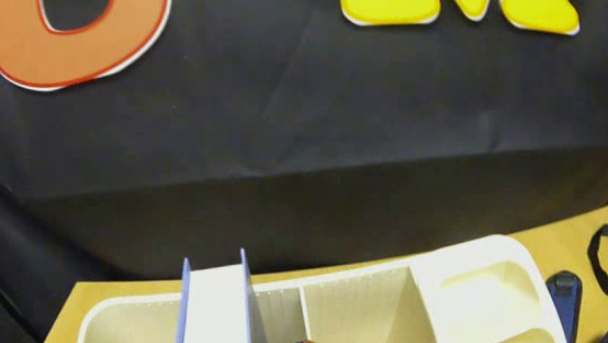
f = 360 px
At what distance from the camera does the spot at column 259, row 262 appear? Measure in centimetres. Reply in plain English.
The z-distance from the camera to the spot at column 259, row 262 is 47.7 cm.

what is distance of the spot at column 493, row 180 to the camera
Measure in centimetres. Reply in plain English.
The spot at column 493, row 180 is at a depth of 43.9 cm.

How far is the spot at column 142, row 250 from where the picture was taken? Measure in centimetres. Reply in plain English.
The picture puts the spot at column 142, row 250 at a depth of 45.5 cm.

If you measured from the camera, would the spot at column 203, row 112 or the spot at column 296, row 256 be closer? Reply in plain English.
Checking the spot at column 203, row 112 against the spot at column 296, row 256, the one with less depth is the spot at column 203, row 112.

